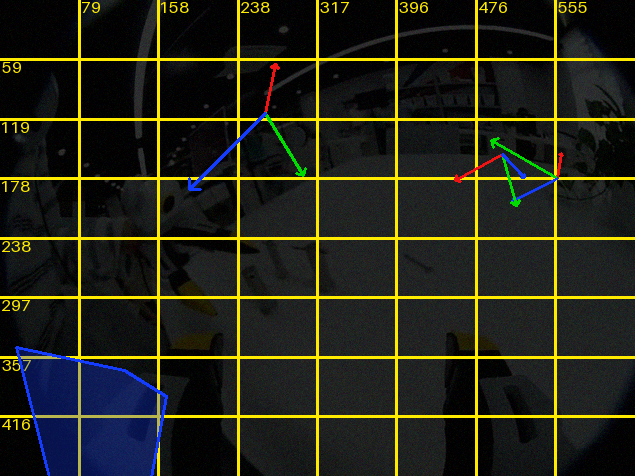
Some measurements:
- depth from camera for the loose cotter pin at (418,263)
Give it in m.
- about 0.268 m
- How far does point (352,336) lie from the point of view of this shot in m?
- about 0.198 m
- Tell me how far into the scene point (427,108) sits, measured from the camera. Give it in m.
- about 3.894 m
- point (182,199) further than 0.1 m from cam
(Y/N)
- Y
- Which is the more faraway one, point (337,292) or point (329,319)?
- point (337,292)
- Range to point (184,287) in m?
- about 0.178 m
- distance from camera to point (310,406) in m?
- about 0.140 m
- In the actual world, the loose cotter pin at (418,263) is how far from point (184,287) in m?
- about 0.287 m
